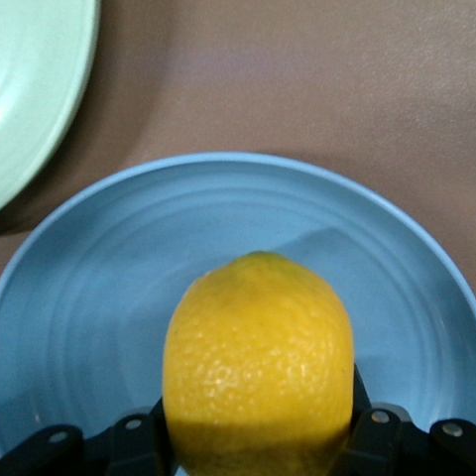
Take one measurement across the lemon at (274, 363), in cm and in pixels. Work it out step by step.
True size: about 5.6 cm
Opposite edges: (164, 363), (353, 363)
Apparent size = 353 - 164 = 189 px
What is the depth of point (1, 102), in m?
0.132
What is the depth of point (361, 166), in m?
0.144
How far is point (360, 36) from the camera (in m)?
0.134
